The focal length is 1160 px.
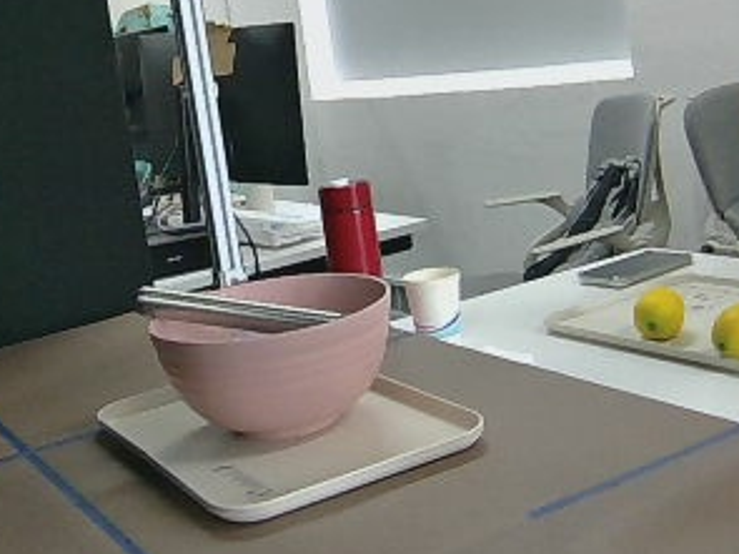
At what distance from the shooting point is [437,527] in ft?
2.401

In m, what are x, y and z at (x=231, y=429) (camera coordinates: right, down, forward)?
(-0.107, 0.119, 0.902)

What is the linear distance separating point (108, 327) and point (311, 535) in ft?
2.252

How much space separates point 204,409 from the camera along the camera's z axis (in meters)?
0.885

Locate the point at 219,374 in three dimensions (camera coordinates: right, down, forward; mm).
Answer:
(-111, 72, 852)

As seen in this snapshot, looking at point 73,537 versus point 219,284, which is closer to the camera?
point 73,537

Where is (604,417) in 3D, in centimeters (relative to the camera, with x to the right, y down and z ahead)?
(17.1, 10.2, 88.2)

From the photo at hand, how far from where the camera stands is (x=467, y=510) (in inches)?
29.57

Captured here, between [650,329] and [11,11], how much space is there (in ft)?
2.739

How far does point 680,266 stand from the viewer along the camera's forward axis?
1.677 metres

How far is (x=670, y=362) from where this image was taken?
1302mm

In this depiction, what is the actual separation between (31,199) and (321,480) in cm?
71.2

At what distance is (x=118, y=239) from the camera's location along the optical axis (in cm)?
144.9

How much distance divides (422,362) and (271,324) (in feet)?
0.641

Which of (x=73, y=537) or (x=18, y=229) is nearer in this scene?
(x=73, y=537)

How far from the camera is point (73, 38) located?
1394 millimetres

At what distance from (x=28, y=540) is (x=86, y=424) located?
0.236 m

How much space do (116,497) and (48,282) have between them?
2.001 feet

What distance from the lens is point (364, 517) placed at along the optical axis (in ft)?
2.494

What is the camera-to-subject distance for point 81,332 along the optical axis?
4.450 ft
